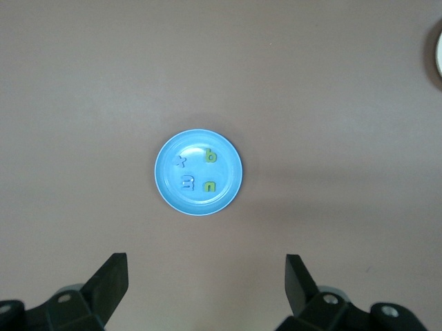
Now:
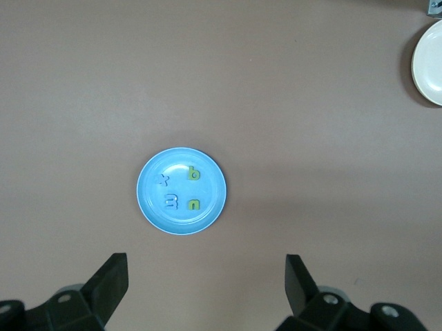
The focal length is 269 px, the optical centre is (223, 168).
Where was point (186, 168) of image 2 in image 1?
[203, 150]
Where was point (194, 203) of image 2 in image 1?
[210, 184]
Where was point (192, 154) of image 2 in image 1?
[210, 136]
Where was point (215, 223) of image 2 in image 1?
[229, 206]
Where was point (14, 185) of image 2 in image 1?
[37, 162]
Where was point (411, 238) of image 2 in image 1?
[427, 229]
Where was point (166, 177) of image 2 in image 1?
[183, 159]
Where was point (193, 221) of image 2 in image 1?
[209, 202]
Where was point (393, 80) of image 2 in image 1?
[415, 66]
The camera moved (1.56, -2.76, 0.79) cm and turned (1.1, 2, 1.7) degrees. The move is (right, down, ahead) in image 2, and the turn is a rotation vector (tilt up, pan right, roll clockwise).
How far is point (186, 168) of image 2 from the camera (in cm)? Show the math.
Match in image 1: (203, 150)
Lens distortion: small
With the camera's turn undone = (203, 150) rotated by (-1.1, -2, -1.7) degrees = (193, 156)
Parallax in y = 156 − 168 = -12 px
Pixels from centre = 156 − 168 = -12 px
Depth = (focal length × move down − pixels from centre × move ahead) / parallax = (269 × (-2.76) − (-12) × 0.79) / (-12) = (-742.44 − (-9.48)) / (-12) = -732.96 / (-12) = 61.1 cm
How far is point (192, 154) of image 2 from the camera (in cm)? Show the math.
Match in image 1: (210, 136)
Lens distortion: small
With the camera's turn undone = (210, 136) rotated by (-1.1, -2, -1.7) degrees = (200, 142)
Parallax in y = 142 − 154 = -12 px
Pixels from centre = 142 − 168 = -26 px
Depth = (focal length × move down − pixels from centre × move ahead) / parallax = (269 × (-2.76) − (-26) × 0.79) / (-12) = (-742.44 − (-20.54)) / (-12) = -721.9 / (-12) = 60.2 cm
